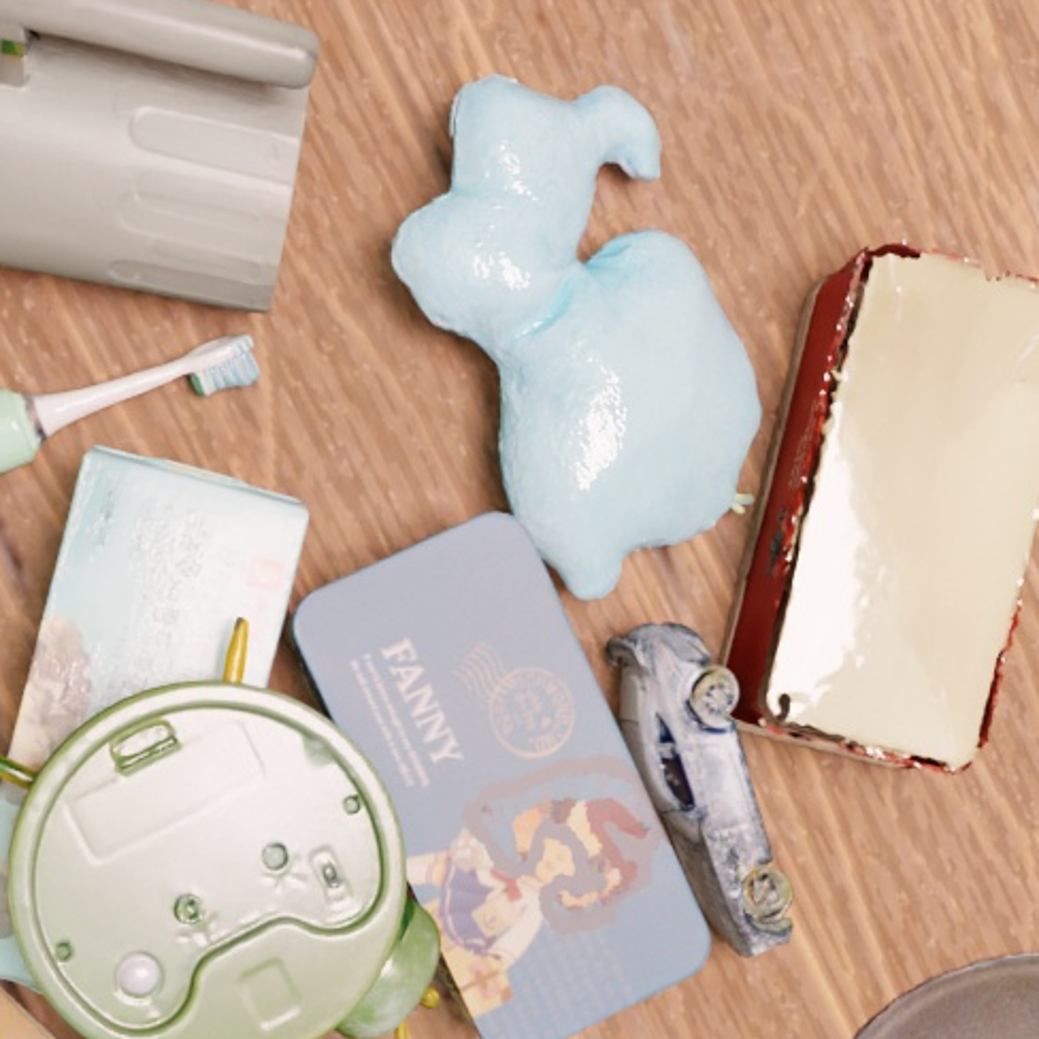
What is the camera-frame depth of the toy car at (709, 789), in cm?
66.9
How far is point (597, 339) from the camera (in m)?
0.631
